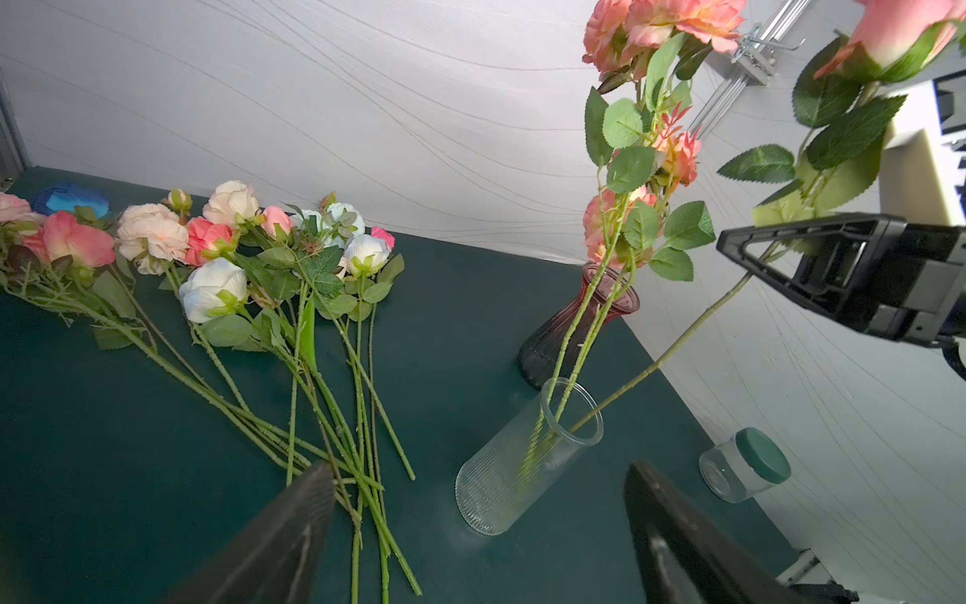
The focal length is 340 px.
So how far away from us is the green-lidded jar in this picture?
Answer:
Maybe 55.6 cm.
Length of the green-lidded jar?
Answer:
It comes to about 12.8 cm.
